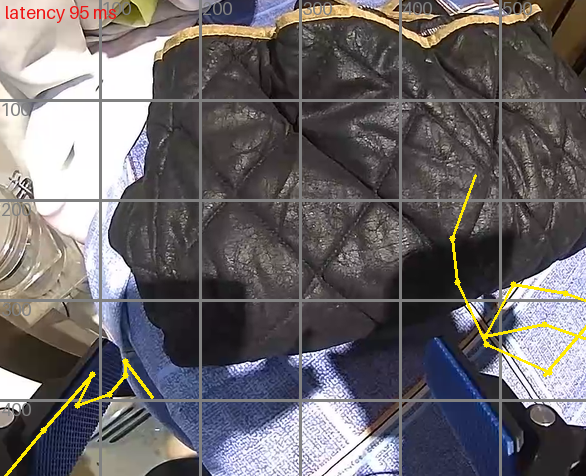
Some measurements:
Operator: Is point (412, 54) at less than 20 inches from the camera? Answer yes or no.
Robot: yes
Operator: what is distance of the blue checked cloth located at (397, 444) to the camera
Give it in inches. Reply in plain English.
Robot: Seen from the camera, the blue checked cloth located at (397, 444) lies at a depth of 11.2 inches.
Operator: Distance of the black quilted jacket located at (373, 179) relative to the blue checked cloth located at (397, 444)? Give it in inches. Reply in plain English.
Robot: From the blue checked cloth located at (397, 444) to the black quilted jacket located at (373, 179) it is 8.8 inches.
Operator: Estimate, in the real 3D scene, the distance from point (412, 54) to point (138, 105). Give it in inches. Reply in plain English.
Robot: The distance from point (412, 54) to point (138, 105) is 11.4 inches.
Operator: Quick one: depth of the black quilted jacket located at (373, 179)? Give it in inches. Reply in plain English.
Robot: The distance between the lens and the black quilted jacket located at (373, 179) is 9.5 inches.
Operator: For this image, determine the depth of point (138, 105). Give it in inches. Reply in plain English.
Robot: The camera is separated from point (138, 105) by 14.7 inches.
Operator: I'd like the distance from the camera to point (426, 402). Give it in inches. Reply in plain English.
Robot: Point (426, 402) is at a depth of 11.8 inches.
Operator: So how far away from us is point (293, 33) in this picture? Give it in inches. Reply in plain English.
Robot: By my estimate, point (293, 33) is 8.9 inches from the camera.
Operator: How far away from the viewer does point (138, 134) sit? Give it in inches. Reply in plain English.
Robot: In camera coordinates, point (138, 134) has a depth of 14.4 inches.
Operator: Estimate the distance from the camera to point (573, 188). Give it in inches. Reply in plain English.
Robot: Along the camera's viewing axis, point (573, 188) is 9.9 inches out.
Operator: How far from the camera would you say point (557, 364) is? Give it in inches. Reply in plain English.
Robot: Along the camera's viewing axis, point (557, 364) is 12.2 inches out.
